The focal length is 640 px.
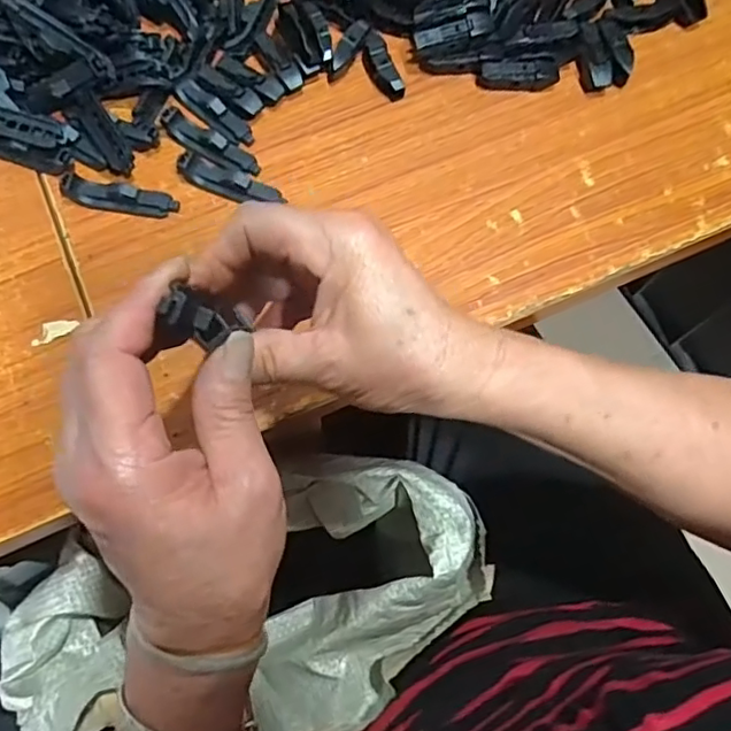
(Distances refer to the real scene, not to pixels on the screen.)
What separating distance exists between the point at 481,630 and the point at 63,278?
357 mm

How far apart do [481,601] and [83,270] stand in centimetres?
34.0

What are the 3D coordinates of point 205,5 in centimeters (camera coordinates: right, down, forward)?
(-11.7, -26.2, 46.2)

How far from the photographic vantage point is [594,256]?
0.422m

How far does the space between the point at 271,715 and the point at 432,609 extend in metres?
0.150

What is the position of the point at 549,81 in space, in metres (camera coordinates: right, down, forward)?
(0.127, -0.197, 0.455)

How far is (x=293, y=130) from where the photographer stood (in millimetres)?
446

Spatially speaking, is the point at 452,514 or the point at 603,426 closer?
the point at 603,426

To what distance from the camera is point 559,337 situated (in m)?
1.077

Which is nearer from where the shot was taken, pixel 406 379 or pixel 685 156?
pixel 406 379

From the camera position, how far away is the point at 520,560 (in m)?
0.457

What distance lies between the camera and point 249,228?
9.91 inches

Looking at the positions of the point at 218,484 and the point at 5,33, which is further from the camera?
the point at 5,33

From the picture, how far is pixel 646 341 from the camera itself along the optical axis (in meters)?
1.045

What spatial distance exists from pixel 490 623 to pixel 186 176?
0.360 m

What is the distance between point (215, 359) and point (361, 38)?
324 millimetres

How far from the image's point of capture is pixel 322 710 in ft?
1.522

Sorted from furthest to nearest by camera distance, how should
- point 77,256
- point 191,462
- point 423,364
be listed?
1. point 77,256
2. point 423,364
3. point 191,462

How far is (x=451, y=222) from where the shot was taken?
429 mm

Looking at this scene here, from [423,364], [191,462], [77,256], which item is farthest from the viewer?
[77,256]

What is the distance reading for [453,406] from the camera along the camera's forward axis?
268mm

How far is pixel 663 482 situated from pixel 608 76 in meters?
0.299

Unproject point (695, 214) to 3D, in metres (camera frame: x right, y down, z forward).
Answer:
(0.214, -0.098, 0.432)
